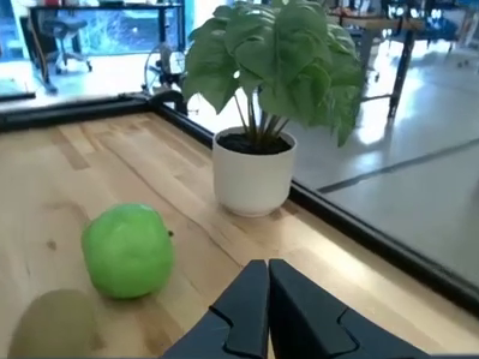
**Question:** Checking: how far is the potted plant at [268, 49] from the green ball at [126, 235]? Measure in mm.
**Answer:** ~188 mm

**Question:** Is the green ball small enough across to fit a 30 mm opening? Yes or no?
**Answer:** No

